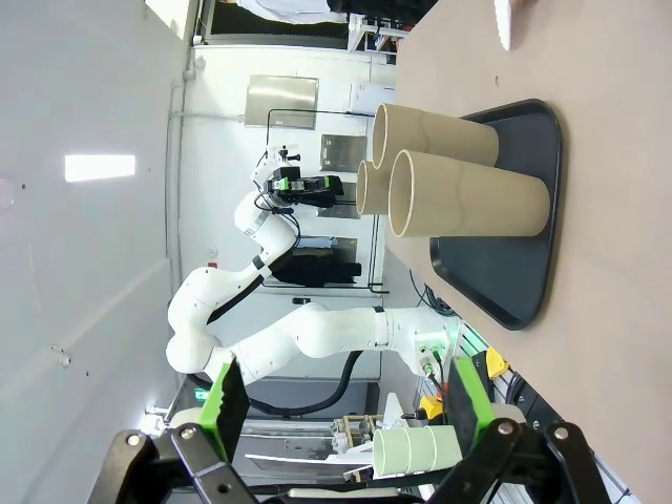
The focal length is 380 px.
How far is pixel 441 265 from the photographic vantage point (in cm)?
63.9

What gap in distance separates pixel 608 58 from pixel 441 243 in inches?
16.94

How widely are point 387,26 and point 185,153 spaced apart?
9.117ft

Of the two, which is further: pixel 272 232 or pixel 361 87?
pixel 361 87

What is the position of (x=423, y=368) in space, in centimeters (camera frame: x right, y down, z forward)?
(20.6, 26.8, 92.0)

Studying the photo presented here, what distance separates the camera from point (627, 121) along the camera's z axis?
236mm

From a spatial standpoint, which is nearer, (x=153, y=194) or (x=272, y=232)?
(x=272, y=232)

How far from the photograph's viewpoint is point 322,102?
421.6 cm

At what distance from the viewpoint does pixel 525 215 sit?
1.155ft

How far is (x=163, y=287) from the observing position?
398.6 centimetres

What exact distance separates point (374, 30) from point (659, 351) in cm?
315.9

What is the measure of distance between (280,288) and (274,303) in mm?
206

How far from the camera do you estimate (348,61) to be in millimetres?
4178

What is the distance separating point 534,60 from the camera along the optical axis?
14.12 inches

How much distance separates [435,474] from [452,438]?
0.075 metres

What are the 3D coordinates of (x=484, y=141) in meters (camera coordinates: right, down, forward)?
(0.183, -0.154, 0.449)

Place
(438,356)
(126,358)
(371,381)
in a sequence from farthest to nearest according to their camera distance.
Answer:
(371,381) → (126,358) → (438,356)

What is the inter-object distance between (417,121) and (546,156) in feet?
0.521

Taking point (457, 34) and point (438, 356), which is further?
point (438, 356)

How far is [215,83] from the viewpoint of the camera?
412.9 cm

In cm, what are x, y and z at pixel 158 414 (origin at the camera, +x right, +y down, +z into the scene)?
(-190.9, 158.8, 343.0)

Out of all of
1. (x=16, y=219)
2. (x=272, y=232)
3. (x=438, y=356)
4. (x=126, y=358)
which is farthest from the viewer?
(x=126, y=358)

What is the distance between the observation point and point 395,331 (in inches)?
36.01
